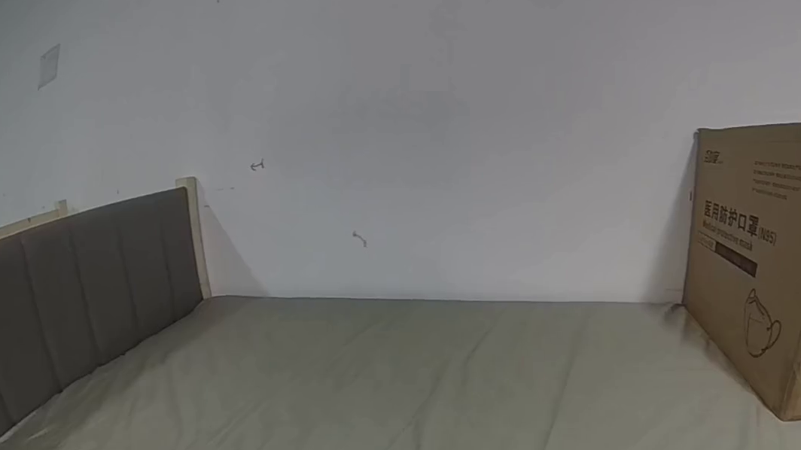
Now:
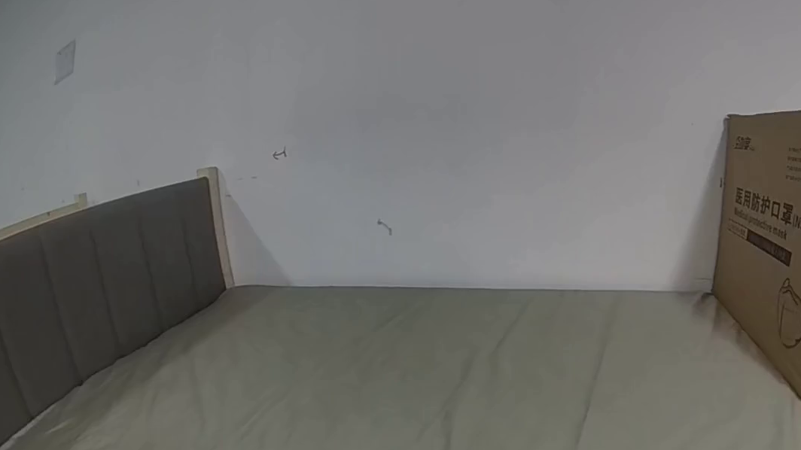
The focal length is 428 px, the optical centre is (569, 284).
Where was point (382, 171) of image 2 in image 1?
[357, 183]
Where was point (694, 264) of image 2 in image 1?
[665, 276]
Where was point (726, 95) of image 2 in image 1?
[697, 110]
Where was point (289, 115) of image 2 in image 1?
[267, 126]
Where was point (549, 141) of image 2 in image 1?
[521, 155]
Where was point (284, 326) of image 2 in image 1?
[260, 337]
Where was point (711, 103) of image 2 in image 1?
[681, 118]
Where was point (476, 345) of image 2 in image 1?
[447, 356]
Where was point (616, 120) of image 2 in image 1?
[587, 134]
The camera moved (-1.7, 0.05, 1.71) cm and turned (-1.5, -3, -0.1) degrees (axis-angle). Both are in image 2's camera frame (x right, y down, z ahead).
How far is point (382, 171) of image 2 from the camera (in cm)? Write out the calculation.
Same point in image 1: (357, 183)
Lens distortion: too large to triangulate
Depth by eye: about 105.8 cm
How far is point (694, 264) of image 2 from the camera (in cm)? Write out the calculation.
Same point in image 1: (665, 276)
Lens distortion: small
Without the rotation = (665, 276) rotated by (1.5, 3, 0.1) degrees = (689, 265)
Parallax in x = 689 - 694 = -5 px, too small to triangulate
Depth by eye: about 117.8 cm
